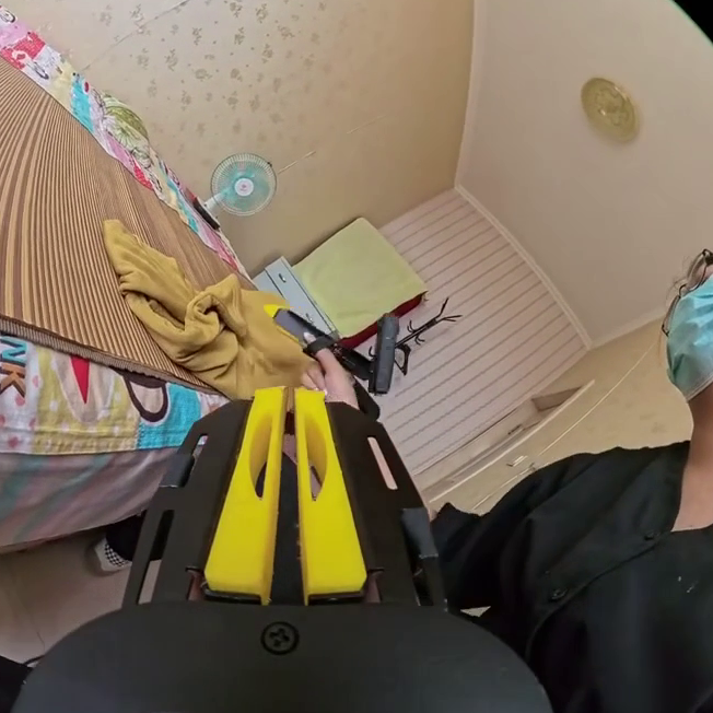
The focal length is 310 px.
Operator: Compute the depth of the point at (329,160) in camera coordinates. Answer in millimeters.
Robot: 2149 mm
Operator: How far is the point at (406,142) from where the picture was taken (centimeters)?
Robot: 242.8 cm
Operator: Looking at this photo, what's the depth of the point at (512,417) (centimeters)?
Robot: 281.8 cm
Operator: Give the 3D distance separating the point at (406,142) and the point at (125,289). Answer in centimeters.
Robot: 288.2 cm
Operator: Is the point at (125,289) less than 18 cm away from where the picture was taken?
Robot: nope
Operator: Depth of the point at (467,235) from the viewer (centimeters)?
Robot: 327.2 cm
